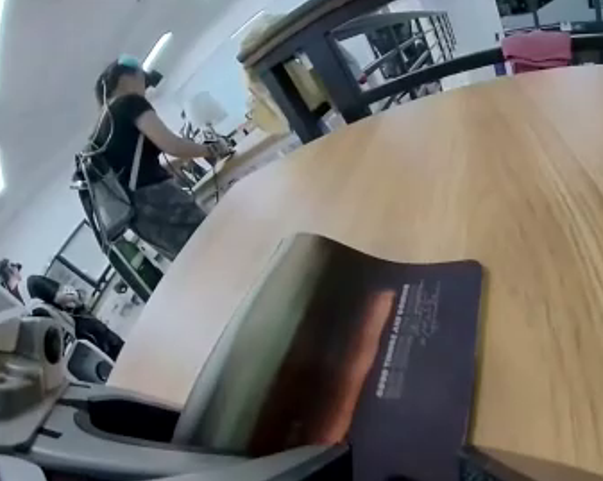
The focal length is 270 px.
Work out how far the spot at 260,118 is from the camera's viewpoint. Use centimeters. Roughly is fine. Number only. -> 82
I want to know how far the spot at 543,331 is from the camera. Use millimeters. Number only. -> 84
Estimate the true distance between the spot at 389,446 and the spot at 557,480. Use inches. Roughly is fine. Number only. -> 3
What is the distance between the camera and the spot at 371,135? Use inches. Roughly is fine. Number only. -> 16
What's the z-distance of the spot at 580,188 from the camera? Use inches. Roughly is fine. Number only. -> 5
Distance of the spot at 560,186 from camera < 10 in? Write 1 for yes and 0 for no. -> 1
